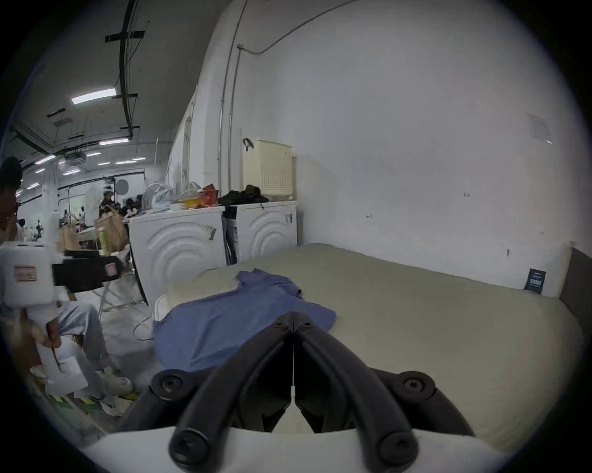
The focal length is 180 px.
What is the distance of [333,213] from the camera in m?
1.330

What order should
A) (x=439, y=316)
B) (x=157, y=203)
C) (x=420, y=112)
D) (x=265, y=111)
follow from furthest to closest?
(x=265, y=111)
(x=157, y=203)
(x=420, y=112)
(x=439, y=316)

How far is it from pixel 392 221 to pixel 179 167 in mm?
3182

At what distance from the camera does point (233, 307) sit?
56.8 cm

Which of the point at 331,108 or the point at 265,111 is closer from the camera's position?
the point at 331,108

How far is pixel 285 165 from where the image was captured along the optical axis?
1.401 m

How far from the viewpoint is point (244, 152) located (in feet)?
4.321

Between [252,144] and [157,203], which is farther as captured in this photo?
[252,144]

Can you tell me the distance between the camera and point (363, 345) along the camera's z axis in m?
0.389

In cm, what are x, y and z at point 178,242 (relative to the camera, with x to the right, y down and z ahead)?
(-64.7, 3.0, 82.8)

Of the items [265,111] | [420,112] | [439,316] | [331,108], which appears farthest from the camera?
[265,111]

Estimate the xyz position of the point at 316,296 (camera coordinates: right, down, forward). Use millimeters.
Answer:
(79, 230, 654)

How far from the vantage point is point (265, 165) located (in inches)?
49.30

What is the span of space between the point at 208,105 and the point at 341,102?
4.821 ft

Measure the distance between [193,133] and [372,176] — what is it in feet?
7.700

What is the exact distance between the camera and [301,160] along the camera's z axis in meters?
1.463

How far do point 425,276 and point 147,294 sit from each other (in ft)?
4.981

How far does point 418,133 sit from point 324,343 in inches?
47.66

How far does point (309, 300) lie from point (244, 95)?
7.890ft

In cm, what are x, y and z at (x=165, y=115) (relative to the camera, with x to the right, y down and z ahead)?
(-411.1, -383.4, 354.5)

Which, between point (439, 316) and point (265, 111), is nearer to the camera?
point (439, 316)

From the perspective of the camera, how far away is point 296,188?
1.570 m

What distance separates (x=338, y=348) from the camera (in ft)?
0.220
